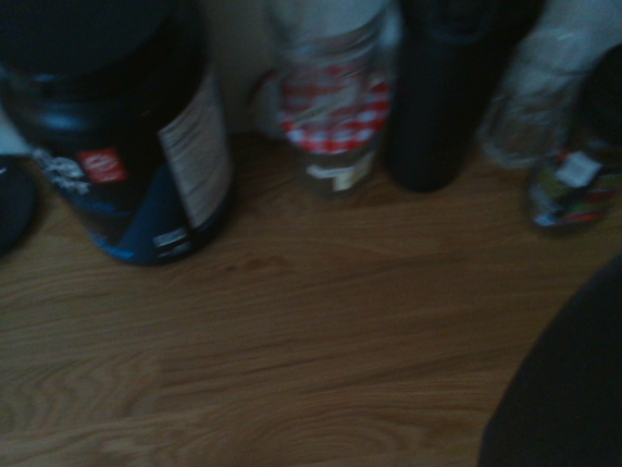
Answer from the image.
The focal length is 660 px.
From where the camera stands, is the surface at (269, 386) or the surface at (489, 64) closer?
the surface at (489, 64)
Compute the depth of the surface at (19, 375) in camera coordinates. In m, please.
about 0.520 m
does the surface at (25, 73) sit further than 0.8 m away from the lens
no
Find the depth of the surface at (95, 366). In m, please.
about 0.521 m
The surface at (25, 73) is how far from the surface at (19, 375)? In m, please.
about 0.271 m
